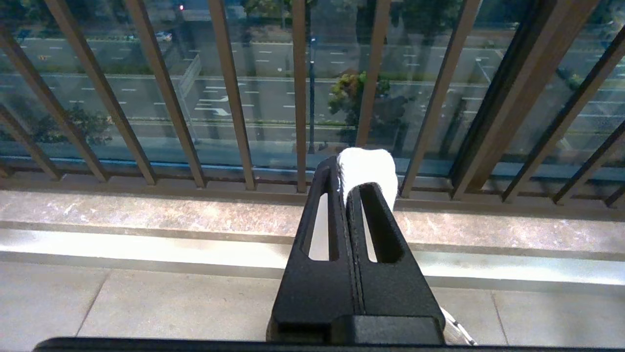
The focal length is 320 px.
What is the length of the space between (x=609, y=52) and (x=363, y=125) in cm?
43.0

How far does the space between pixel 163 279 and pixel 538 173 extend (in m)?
1.112

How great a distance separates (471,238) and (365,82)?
484 millimetres

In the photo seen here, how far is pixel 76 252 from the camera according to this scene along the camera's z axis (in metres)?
0.980

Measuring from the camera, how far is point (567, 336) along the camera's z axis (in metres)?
0.907

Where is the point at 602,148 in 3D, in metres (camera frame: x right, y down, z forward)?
(0.630, -0.068, 0.690)

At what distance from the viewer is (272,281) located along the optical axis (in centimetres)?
100.4

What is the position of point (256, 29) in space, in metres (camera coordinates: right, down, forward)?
(-0.101, -0.265, 0.562)

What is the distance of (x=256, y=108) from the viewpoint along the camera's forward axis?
2.264 ft

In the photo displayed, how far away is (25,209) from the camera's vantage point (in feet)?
2.790

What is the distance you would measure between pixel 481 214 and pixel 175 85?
801 millimetres

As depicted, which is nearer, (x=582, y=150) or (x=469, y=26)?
(x=469, y=26)

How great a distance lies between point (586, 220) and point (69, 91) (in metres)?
1.284

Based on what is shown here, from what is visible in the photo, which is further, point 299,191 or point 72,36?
point 299,191

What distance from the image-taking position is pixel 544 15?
19.67 inches

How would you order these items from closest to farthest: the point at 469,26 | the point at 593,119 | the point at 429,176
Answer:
the point at 469,26
the point at 593,119
the point at 429,176

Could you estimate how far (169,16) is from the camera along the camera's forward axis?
553 mm

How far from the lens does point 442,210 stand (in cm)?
83.4

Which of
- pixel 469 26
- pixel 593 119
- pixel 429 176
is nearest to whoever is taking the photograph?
pixel 469 26

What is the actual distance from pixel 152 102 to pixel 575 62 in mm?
832

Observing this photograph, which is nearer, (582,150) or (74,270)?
(582,150)

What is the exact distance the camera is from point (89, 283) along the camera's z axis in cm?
100.2

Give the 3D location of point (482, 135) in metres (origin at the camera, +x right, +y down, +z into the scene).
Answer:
(0.358, -0.093, 0.675)
